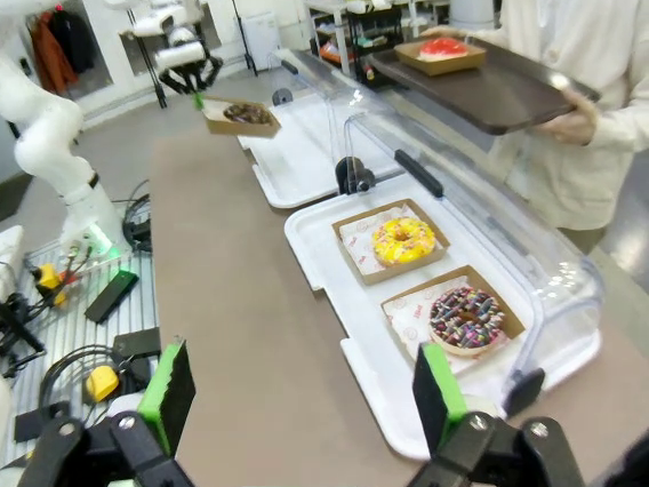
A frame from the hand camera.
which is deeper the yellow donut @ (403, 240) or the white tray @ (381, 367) The yellow donut.
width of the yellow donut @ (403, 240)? 89 mm.
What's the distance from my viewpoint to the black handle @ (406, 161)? 453 mm.
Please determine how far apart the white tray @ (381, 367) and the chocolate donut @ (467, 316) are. 123 mm.
